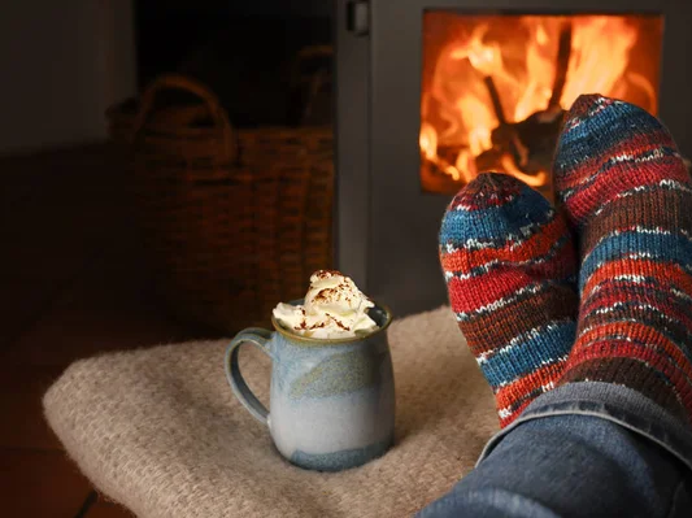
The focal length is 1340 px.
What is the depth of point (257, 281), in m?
1.36
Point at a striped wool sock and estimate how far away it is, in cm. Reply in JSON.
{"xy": [638, 264], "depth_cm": 93.1}
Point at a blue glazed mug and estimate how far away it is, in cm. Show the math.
Position in the image: (323, 394)
Edges: (227, 347), (394, 429)
Span in pixels = √((394 − 227)² + (429 − 347)²) = 186 px
Real span ≈ 12.2 cm
Distance from the camera = focal length × real span / span in pixels = 1340 × 12.2 / 186 = 87.9 cm
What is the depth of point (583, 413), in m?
0.76
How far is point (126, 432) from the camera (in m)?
0.93
